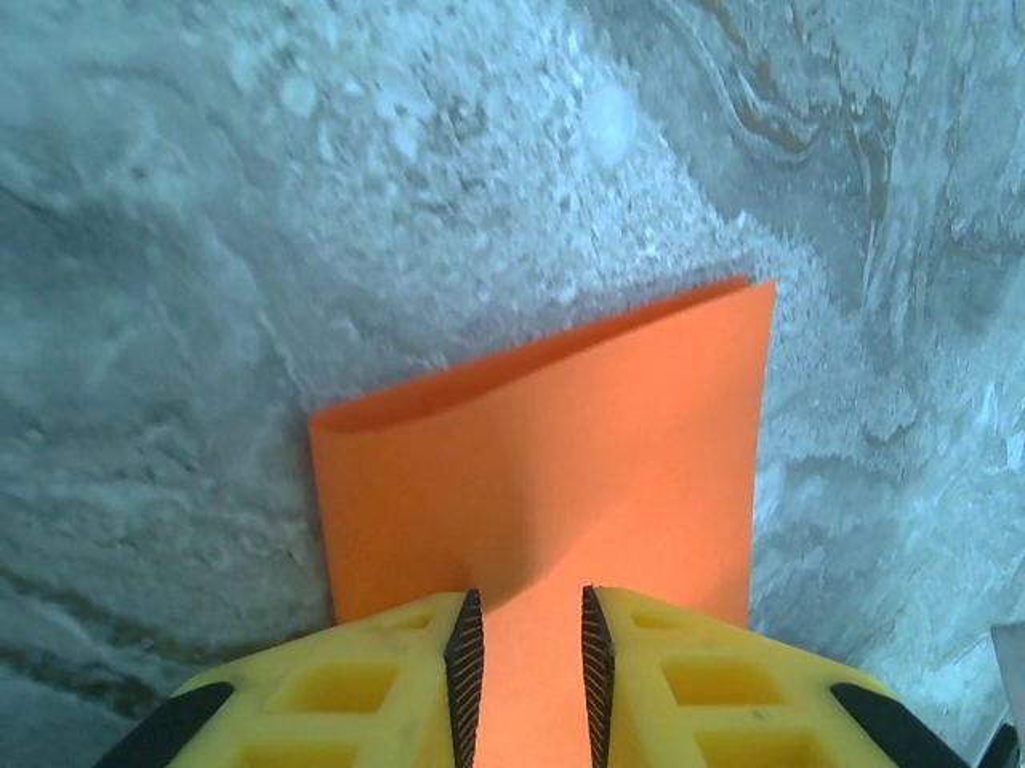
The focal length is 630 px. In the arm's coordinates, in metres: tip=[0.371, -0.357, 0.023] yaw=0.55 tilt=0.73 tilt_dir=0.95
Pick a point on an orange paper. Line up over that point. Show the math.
Orange paper: at (532, 472)
Spot straight below the gripper: (503, 604)
Offset right in the picture ≈ 0.005 m
Offset up in the picture ≈ 0.020 m
Picture right, in the arm's axes = (cos(yaw), sin(yaw)) = (cos(0.55), sin(0.55)) = (0.853, 0.523)
Picture up, in the arm's axes = (-sin(yaw), cos(yaw)) = (-0.523, 0.853)
Move = offset right × picture right + offset up × picture up = 0.005 × (0.853, 0.523) + 0.020 × (-0.523, 0.853) = (-0.006, 0.020) m
New position = tip + move = (0.371, -0.357) + (-0.006, 0.020) = (0.365, -0.337) m
Distance to move = √((-0.006)² + 0.020²) = 0.021 m
Already lined up (within 0.02 m)? 0.021 ≥ 0.02, so no
